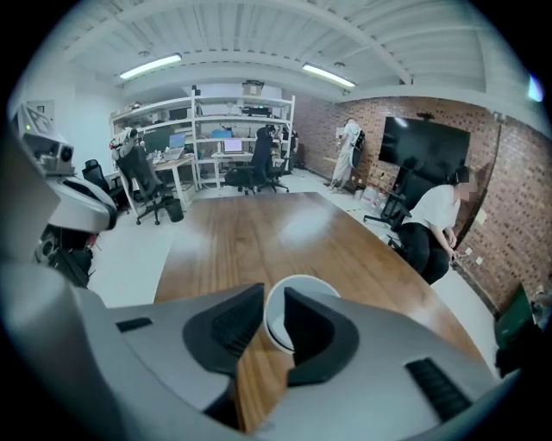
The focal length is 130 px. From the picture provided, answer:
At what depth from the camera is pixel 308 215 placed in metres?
0.449

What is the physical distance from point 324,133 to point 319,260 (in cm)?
464.9

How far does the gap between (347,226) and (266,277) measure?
1.049ft

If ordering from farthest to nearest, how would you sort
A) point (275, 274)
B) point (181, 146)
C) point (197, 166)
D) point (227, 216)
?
1. point (197, 166)
2. point (181, 146)
3. point (227, 216)
4. point (275, 274)

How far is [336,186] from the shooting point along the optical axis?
3009mm

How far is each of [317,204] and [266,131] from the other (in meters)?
1.477

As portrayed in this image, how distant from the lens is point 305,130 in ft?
14.769

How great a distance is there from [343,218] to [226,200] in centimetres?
46.6

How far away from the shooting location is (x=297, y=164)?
5100mm

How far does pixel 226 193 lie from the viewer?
241.2 cm

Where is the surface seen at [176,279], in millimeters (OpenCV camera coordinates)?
(-197, 123, 207)

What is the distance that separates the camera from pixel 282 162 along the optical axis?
2454 mm

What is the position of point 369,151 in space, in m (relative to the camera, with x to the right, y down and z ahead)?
(2.147, -1.526, 2.378)

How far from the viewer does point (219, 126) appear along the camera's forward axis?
2.816m

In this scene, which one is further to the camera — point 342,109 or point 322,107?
point 322,107

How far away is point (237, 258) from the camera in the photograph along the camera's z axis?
0.895 feet

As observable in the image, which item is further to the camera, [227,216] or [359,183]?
[359,183]

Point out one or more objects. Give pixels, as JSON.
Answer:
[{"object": "cup", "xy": [302, 283]}]
